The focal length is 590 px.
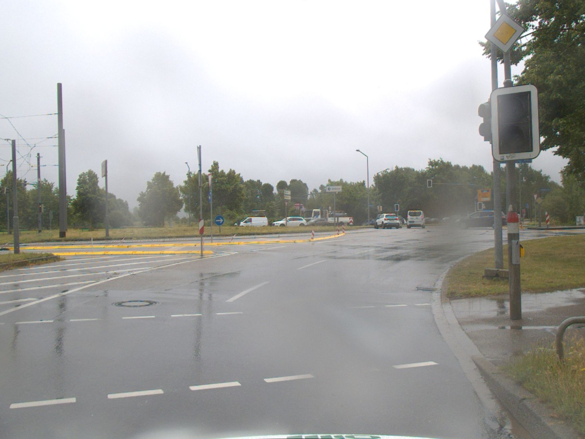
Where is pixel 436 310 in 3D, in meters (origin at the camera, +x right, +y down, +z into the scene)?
(2.35, 1.41, 9.60)

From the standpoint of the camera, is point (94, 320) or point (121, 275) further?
point (121, 275)

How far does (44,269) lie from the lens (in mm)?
16011

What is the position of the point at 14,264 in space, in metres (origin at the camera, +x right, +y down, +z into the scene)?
(-7.61, 1.18, 16.32)

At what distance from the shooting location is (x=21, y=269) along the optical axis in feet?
52.0

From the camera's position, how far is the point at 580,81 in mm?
17404

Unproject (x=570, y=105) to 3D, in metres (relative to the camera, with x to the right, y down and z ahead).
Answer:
(7.77, -3.03, 16.36)

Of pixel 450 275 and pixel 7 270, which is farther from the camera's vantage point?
pixel 7 270

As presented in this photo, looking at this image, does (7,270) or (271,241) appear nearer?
(7,270)

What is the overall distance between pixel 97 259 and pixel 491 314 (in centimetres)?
1393

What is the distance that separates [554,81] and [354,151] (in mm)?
29990

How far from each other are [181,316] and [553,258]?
43.1 ft

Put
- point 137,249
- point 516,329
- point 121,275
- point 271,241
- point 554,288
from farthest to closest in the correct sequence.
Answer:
point 271,241
point 137,249
point 121,275
point 554,288
point 516,329

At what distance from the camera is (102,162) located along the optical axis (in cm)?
3261

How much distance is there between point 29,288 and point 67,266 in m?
5.11

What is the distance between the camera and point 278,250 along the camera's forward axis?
76.6 feet

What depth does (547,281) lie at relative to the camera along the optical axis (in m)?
12.0

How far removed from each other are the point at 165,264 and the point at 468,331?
1150 cm

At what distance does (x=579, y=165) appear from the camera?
24498mm

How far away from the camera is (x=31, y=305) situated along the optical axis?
9.83 metres

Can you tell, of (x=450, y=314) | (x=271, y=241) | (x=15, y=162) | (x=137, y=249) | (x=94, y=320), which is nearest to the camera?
(x=94, y=320)

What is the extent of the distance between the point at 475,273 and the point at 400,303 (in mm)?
4011

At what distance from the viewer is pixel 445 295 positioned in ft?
35.3
